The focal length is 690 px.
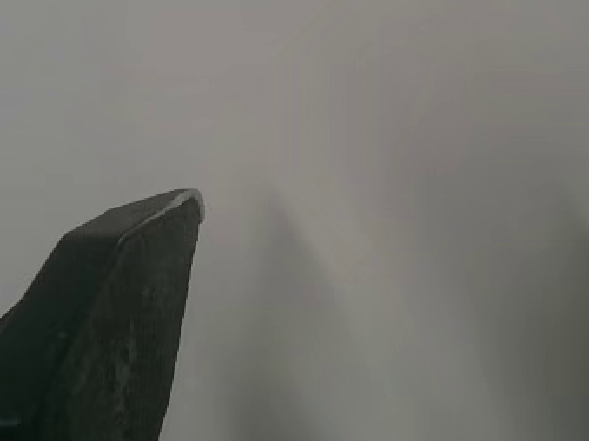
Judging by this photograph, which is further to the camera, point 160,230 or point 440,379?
point 440,379

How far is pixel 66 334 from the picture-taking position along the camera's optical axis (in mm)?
66

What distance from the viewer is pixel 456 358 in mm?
118

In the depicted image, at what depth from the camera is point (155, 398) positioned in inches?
3.44

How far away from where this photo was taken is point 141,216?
8.6 centimetres

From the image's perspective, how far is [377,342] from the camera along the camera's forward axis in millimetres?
122

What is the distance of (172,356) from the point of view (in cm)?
9.6

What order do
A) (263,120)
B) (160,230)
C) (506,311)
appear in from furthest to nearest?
1. (263,120)
2. (506,311)
3. (160,230)

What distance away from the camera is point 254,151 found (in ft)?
0.449

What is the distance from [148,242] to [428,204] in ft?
0.195

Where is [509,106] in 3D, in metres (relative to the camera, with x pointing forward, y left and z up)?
(0.126, -0.041, 0.022)

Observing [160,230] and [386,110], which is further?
[386,110]

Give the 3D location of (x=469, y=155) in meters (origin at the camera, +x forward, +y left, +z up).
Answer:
(0.126, -0.033, 0.012)

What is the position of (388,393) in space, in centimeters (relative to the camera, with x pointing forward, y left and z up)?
(11.9, -1.6, -2.9)

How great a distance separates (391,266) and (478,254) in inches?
0.62

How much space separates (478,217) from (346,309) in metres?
0.029

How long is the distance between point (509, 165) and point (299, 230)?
0.134ft

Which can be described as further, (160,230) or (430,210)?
(430,210)

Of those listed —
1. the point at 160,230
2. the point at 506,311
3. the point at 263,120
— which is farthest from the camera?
the point at 263,120

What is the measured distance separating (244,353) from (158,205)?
44mm

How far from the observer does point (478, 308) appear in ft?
0.390

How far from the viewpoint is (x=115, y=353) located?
0.242 feet
